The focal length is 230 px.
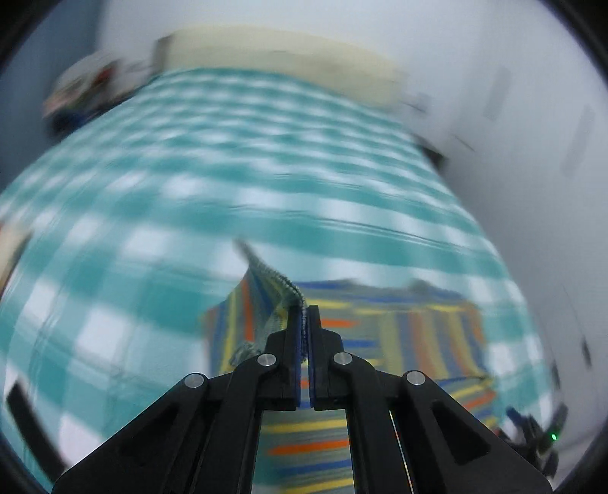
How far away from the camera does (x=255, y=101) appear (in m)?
1.001

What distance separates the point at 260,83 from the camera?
3.443ft

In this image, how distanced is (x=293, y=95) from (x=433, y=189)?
2.894ft

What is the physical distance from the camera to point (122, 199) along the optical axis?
1.217ft

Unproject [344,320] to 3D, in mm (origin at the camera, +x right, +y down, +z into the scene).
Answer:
(61, 96, 315)

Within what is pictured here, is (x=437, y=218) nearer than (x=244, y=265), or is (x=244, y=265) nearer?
(x=244, y=265)

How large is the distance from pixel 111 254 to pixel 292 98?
1.160 meters

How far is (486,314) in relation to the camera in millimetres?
377

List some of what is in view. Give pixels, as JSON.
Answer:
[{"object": "sweater", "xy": [274, 289]}]

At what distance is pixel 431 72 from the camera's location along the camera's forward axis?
1.185 meters

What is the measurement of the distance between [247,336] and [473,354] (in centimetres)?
38.1

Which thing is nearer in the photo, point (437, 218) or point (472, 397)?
point (472, 397)

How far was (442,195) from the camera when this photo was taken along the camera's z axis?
28.51 inches

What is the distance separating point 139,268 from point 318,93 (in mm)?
1292

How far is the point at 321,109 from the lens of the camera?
3.513 ft

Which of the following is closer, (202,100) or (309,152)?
(309,152)

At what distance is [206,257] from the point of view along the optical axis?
333 millimetres

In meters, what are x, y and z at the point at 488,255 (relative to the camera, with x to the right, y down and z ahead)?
(0.536, 0.008, 0.514)
